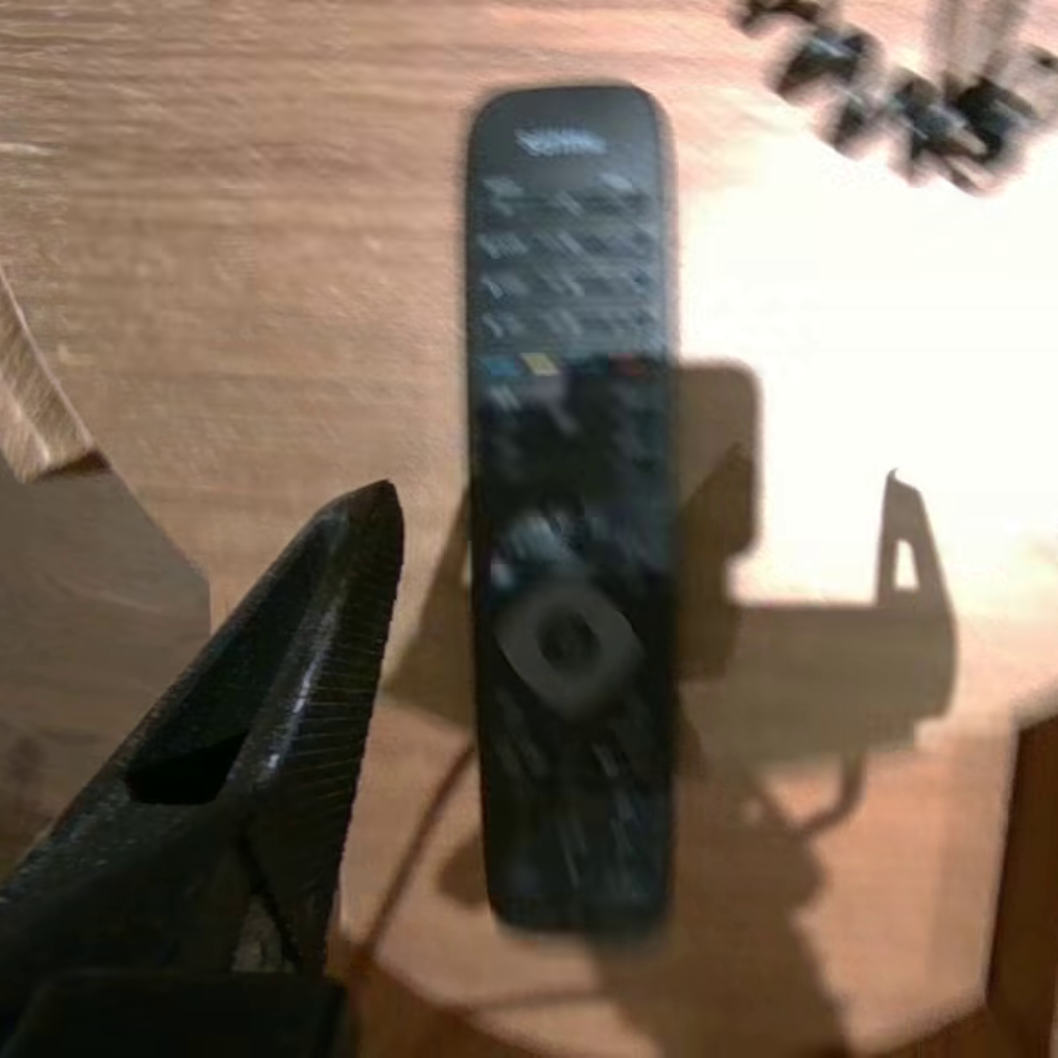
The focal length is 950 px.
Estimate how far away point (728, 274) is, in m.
0.22
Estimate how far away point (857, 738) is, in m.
0.23
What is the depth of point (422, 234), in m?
0.24
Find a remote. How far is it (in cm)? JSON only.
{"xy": [572, 498], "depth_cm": 21.3}
